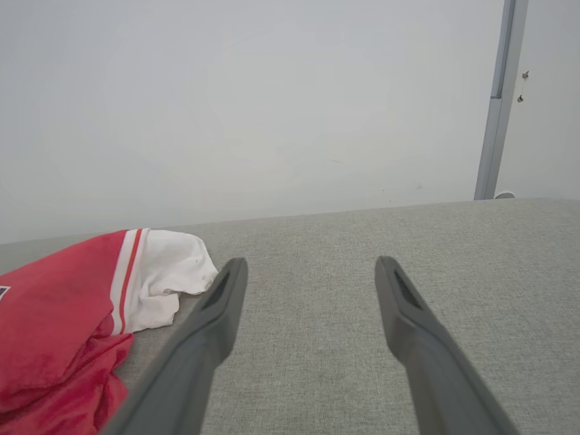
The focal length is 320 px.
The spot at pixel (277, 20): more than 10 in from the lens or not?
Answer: yep
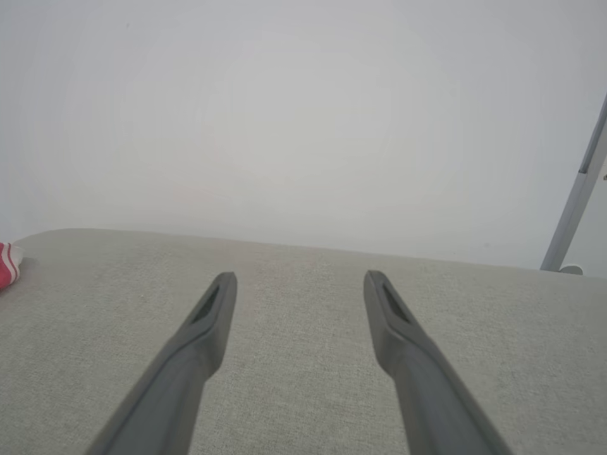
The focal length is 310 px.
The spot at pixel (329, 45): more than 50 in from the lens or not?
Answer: nope
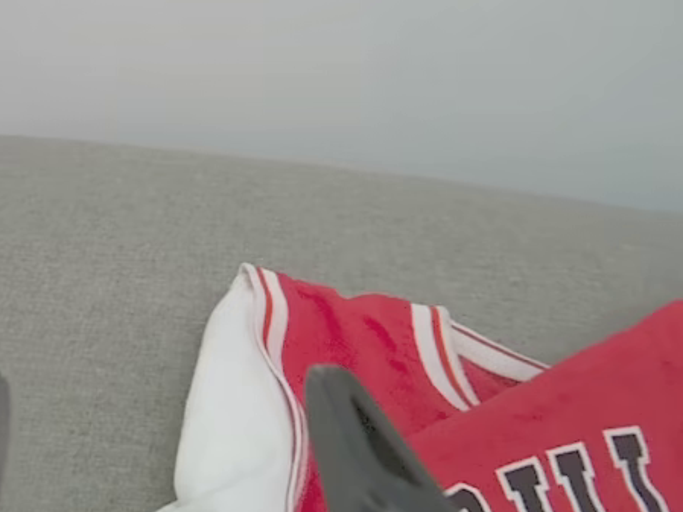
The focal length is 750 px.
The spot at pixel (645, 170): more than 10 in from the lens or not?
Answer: yep
